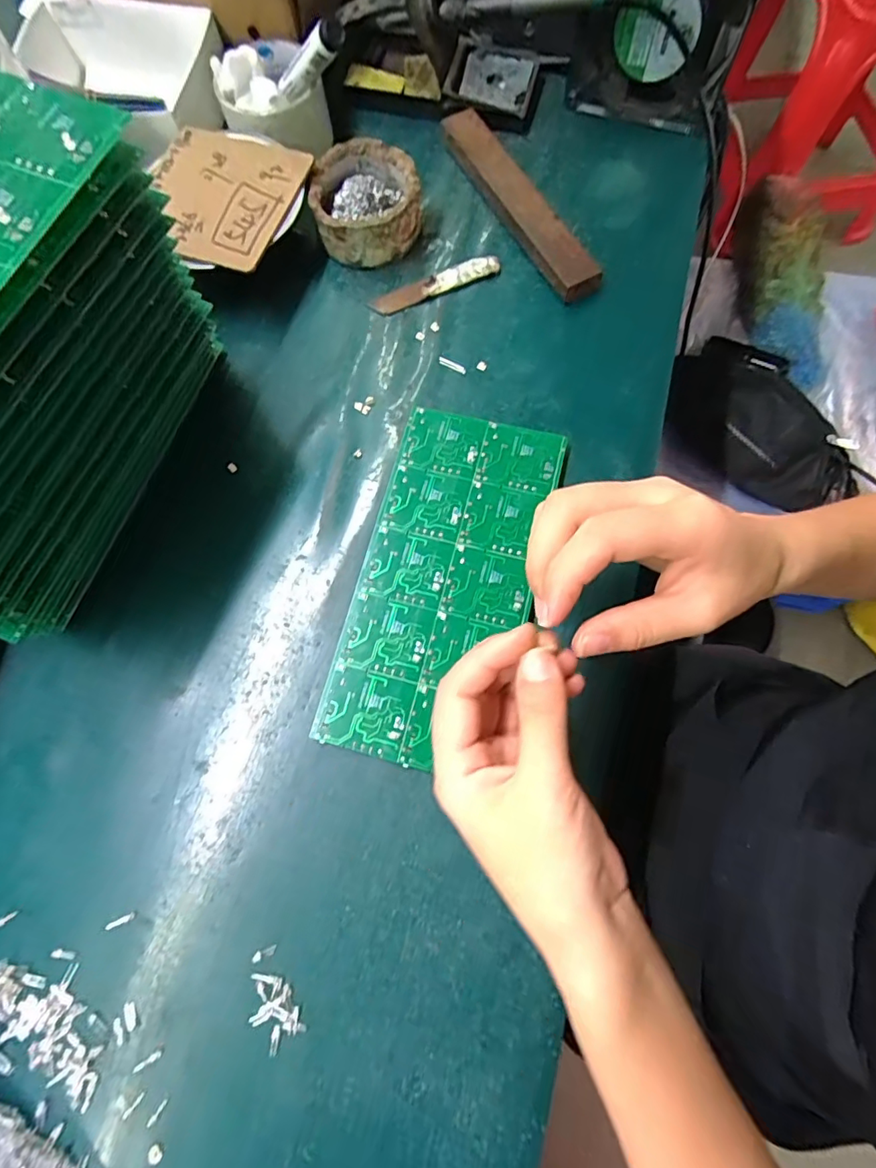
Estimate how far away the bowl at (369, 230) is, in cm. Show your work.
Edge pixels: (364, 137), (364, 269)
Physical size ≈ 10.0 cm
Size in pixels = 269 − 137 = 132 px
Focal length ≈ 520 px
Distance = focal length × physical size / size in pixels = 520 × 10.0 / 132 = 39.4 cm
